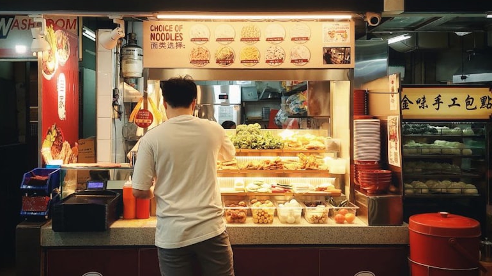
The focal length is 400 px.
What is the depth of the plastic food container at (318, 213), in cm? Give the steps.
Endpoints: (303, 212), (329, 212)
Real span ~ 25.3 cm
Span in pixels = 329 - 303 = 26 px
Depth = focal length * real span / span in pixels = 400 * 25.3 / 26 = 389.2 cm
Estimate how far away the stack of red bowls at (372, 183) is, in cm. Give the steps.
Endpoints: (356, 178), (392, 178)
Real span ~ 35.9 cm
Span in pixels = 392 - 356 = 36 px
Depth = focal length * real span / span in pixels = 400 * 35.9 / 36 = 398.9 cm
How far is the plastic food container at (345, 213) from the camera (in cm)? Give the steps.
Endpoints: (329, 212), (356, 212)
Real span ~ 26.2 cm
Span in pixels = 356 - 329 = 27 px
Depth = focal length * real span / span in pixels = 400 * 26.2 / 27 = 388.1 cm
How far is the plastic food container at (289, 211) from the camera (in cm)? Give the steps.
Endpoints: (276, 211), (302, 211)
Real span ~ 24.7 cm
Span in pixels = 302 - 276 = 26 px
Depth = focal length * real span / span in pixels = 400 * 24.7 / 26 = 380.0 cm
